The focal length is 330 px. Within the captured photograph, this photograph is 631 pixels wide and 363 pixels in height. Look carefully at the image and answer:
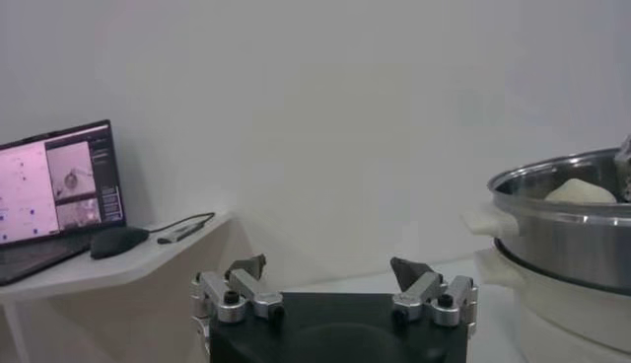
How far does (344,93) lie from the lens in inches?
27.35

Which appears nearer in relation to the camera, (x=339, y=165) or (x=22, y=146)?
(x=339, y=165)

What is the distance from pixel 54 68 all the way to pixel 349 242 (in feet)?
2.71

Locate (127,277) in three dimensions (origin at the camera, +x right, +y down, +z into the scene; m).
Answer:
(-0.254, 0.127, 0.431)

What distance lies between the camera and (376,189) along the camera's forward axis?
71.2 cm

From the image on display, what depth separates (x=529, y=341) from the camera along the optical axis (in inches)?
14.22

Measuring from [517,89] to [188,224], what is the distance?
71.0 centimetres

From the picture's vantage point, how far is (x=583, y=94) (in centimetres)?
63.3

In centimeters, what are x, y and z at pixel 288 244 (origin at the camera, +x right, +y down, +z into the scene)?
(-6.7, 14.2, 75.4)

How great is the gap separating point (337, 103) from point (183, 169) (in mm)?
391

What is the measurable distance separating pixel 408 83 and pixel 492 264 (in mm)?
426

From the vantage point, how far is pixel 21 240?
2.542 feet

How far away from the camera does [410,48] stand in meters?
0.67

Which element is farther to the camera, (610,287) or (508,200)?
(508,200)

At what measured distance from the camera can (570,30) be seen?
0.62 meters

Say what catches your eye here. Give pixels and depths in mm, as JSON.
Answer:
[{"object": "laptop", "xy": [53, 186], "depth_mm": 760}, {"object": "baozi", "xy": [580, 191], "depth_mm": 396}]

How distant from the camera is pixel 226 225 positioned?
769 millimetres

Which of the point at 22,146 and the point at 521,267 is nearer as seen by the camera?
the point at 521,267
